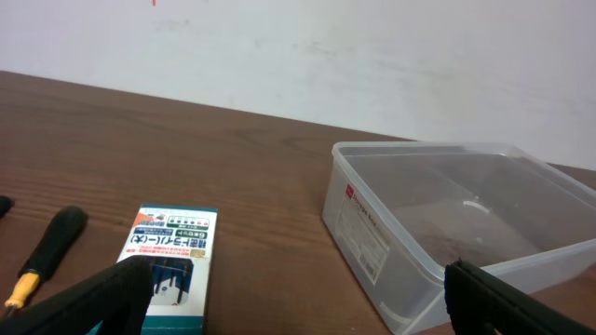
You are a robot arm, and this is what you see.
Is distance camera to the spot at 205,47 smaller than 400 mm? Answer yes or no.
no
what depth is the spot at 357,73 at
Use millimetres. Number only.
571
What's the camera depth reading for the spot at 535,200 (millimetres)? Number only.
408
